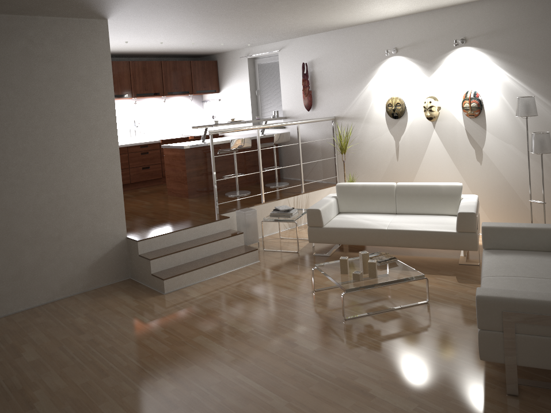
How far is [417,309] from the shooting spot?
4.38m

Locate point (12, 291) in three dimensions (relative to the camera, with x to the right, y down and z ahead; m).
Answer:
(-2.47, 0.78, 4.90)

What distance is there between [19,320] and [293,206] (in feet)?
12.2

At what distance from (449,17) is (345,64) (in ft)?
5.76

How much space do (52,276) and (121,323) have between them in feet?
3.59

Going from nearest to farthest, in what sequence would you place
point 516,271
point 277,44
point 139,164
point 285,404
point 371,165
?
point 285,404 → point 516,271 → point 371,165 → point 277,44 → point 139,164

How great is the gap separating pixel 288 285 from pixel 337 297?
57 centimetres

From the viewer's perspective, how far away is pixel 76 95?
5017 mm

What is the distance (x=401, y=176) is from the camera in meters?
6.96

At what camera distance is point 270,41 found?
26.4 ft

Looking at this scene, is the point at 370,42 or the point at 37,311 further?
the point at 370,42

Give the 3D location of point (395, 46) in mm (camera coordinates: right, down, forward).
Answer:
(1626, -2136, 6558)

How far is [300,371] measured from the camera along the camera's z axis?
3.59 m

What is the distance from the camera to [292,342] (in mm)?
3983

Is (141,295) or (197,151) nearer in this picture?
(141,295)

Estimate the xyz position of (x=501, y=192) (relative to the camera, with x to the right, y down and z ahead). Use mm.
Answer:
(2641, -170, 5966)

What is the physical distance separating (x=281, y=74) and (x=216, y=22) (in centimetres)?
263

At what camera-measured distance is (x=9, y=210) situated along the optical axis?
15.7ft

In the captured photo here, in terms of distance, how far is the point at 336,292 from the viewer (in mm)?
4858

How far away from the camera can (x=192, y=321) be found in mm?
4482

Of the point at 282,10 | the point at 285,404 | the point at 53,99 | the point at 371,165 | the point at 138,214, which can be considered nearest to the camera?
the point at 285,404

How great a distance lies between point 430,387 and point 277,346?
44.5 inches

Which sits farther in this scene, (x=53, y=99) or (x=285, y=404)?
(x=53, y=99)
